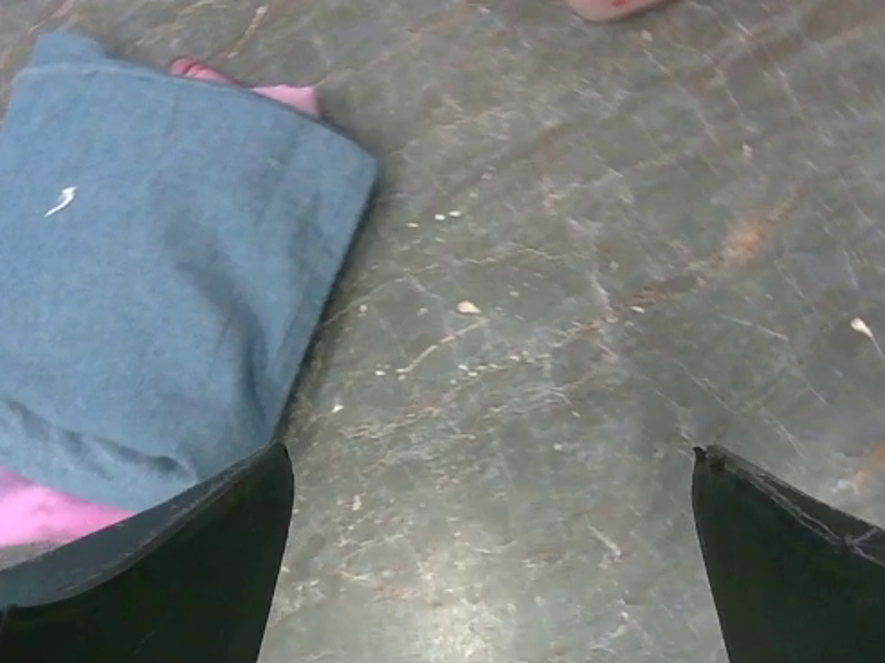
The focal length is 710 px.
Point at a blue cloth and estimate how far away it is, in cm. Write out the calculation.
Pixel: (123, 337)
Edge pixels: (76, 496), (210, 83)
Apparent size = √((210 − 76)² + (496 − 83)²) = 434 px
Physical size ≈ 19.5 cm
Distance from the camera = focal length × physical size ÷ apparent size = 710 × 19.5 ÷ 434 = 31.9 cm
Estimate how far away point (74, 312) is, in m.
0.316
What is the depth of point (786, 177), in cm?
28.5
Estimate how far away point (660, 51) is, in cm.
30.8
